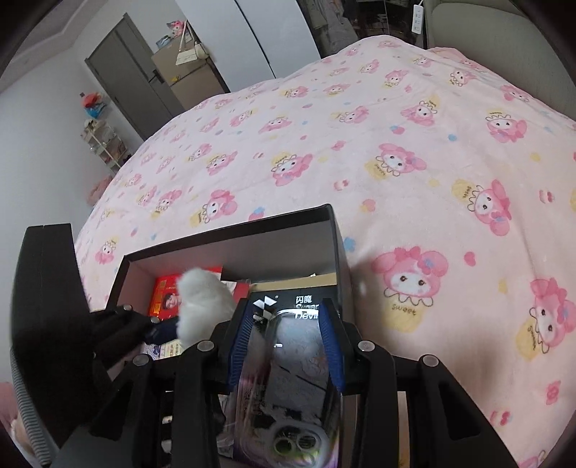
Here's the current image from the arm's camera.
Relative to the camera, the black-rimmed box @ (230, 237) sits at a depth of 214 mm.
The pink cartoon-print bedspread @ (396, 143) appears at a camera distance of 309 mm.
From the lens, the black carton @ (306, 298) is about 199 mm away.
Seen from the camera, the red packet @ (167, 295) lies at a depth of 275 mm.
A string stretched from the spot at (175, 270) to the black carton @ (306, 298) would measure 189 mm.
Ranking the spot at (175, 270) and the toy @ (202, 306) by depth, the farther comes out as the spot at (175, 270).
